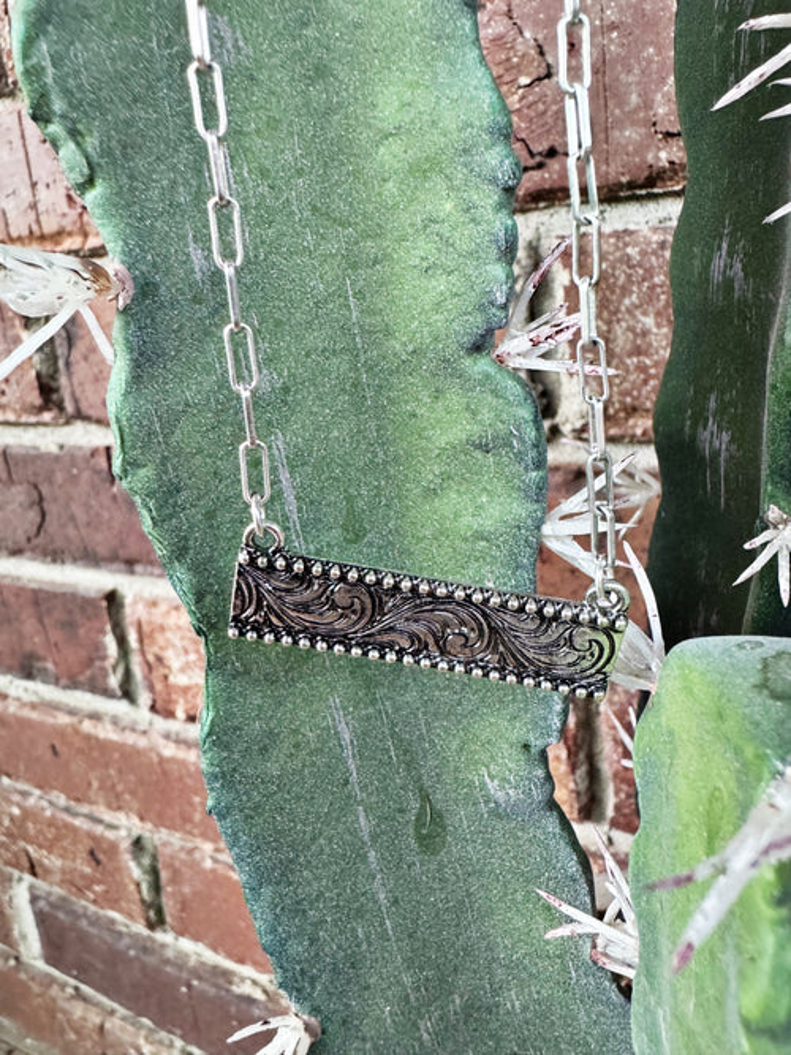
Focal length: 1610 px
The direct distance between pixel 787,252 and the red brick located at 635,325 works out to 110 millimeters.
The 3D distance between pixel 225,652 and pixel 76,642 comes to 235 millimeters.
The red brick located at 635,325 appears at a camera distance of 443 millimeters.
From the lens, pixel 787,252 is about 335 millimeters away.
